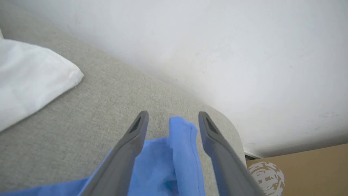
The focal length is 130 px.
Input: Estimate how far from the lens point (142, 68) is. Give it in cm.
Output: From where the picture was taken, point (142, 68) is about 39.0 cm away.
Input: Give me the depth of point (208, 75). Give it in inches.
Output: From where the picture was taken, point (208, 75) is about 14.8 in away.
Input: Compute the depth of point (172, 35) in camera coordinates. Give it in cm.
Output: Relative to the camera, point (172, 35) sits at a depth of 29.8 cm.
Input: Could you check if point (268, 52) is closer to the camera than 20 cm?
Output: no
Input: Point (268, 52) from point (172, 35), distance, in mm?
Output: Measured in 3D, the distance from point (268, 52) to point (172, 35) is 217 mm.
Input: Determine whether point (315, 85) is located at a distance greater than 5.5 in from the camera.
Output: yes
